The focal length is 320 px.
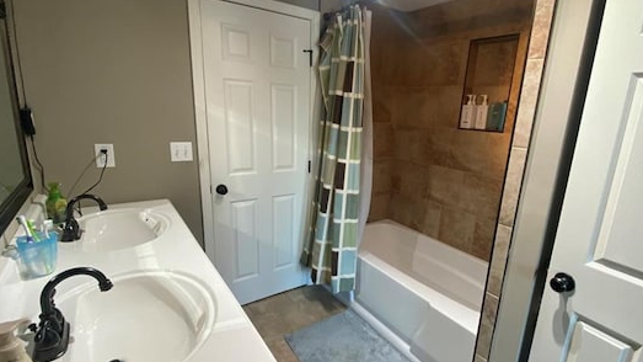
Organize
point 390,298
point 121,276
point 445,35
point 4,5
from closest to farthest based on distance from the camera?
point 121,276, point 4,5, point 390,298, point 445,35

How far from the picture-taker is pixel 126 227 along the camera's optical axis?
1679 mm

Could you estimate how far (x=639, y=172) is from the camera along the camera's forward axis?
793mm

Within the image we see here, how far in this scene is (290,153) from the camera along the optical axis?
228cm

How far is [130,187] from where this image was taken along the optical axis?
1.87 meters

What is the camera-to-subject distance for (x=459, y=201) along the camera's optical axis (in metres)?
2.35

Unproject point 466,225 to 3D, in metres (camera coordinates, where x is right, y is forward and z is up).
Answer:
(1.11, 2.31, -0.34)

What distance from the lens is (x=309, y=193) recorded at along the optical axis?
7.94ft

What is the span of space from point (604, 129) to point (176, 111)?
1967 mm

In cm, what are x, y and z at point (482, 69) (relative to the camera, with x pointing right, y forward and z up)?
(114, 215, 78)

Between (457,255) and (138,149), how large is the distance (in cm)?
223

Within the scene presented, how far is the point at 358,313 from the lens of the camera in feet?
7.25

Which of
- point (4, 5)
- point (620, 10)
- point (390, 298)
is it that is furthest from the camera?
point (390, 298)

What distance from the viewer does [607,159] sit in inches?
33.0

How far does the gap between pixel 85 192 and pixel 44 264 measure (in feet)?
2.70

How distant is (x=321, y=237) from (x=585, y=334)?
1.57 meters

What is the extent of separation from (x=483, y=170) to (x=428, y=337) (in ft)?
3.94

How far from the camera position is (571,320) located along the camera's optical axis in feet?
3.13

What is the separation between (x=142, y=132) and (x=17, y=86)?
49 cm

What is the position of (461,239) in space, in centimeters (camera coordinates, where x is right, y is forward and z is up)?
(110, 236, -46)

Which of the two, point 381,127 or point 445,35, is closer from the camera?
point 445,35

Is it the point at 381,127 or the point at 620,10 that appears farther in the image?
the point at 381,127

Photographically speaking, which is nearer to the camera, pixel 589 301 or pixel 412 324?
pixel 589 301
